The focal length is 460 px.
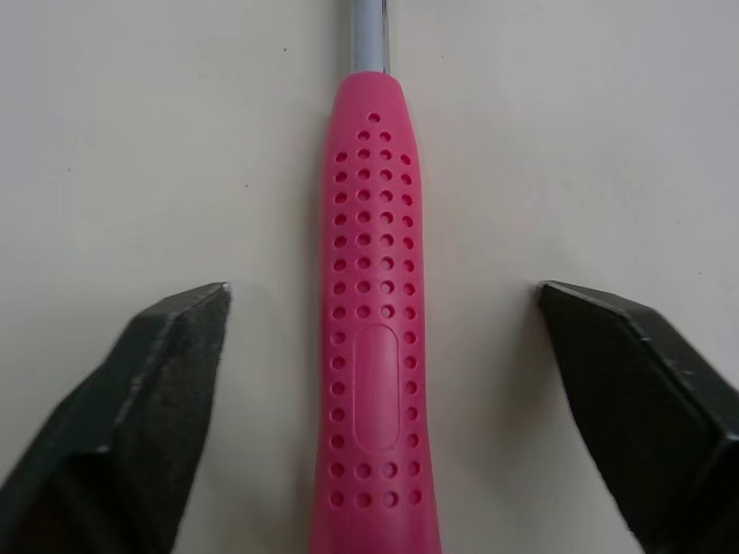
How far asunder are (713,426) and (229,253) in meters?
0.09

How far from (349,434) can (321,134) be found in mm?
66

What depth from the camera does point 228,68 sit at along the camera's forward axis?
11.1cm

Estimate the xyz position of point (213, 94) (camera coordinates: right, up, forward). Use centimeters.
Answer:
(-3.9, 4.4, 10.9)

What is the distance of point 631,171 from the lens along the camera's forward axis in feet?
0.34

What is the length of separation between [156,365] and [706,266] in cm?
11.1

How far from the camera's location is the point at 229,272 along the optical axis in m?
0.10

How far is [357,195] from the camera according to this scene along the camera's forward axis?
0.09 meters

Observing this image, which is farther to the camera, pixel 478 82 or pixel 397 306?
pixel 478 82

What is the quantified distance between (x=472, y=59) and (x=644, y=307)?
0.07m

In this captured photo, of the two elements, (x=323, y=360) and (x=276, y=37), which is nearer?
(x=323, y=360)

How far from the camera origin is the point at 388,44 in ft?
0.37

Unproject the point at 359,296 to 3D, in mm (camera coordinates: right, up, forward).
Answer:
(-2, -4, 86)

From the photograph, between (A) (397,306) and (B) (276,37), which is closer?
(A) (397,306)

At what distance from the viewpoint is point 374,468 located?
3.01 inches

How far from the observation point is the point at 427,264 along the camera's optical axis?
3.96 inches

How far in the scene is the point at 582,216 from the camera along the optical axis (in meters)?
0.10

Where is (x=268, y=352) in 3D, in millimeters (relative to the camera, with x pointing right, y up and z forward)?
(-21, -16, 94)

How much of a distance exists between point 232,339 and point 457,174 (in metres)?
0.06

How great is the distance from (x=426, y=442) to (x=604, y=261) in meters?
0.06

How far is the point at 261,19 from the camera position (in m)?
0.12
